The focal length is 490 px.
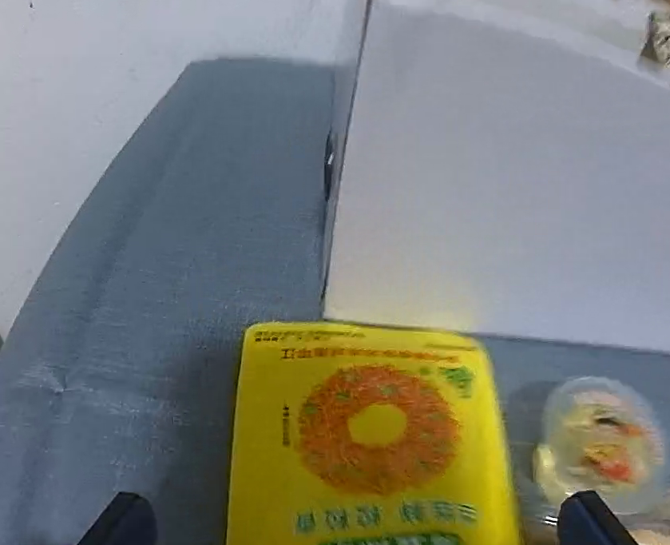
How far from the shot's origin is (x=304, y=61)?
0.37 metres

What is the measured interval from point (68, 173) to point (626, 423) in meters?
0.51

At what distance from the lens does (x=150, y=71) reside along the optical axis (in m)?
0.38

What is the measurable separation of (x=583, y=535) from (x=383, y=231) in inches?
4.04

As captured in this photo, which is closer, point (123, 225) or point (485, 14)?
point (485, 14)

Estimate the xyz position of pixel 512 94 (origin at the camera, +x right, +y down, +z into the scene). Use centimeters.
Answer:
(4.4, -4.7, 11.4)

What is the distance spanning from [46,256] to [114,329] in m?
0.46

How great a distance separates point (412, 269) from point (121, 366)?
0.348 ft

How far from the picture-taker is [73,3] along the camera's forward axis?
32.7 centimetres

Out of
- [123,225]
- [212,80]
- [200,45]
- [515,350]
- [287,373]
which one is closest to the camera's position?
[287,373]

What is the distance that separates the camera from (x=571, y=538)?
8.9 centimetres

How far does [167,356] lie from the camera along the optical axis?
16.5 cm

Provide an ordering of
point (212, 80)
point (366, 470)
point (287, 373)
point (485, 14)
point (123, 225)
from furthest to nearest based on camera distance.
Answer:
point (212, 80) > point (123, 225) > point (287, 373) > point (366, 470) > point (485, 14)

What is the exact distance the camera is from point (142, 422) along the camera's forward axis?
0.15 meters

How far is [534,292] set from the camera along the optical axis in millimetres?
167

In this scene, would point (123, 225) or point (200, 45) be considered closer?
point (123, 225)

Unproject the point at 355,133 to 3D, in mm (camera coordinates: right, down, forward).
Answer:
(5, -37, 127)

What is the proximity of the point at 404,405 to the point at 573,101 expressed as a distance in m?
0.10

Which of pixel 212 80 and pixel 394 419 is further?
pixel 212 80

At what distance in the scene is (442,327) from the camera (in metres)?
0.18

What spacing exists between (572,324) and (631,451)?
0.07 meters

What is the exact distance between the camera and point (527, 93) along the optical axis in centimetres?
11.3

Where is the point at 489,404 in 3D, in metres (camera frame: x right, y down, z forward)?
(0.050, 0.041, 0.148)
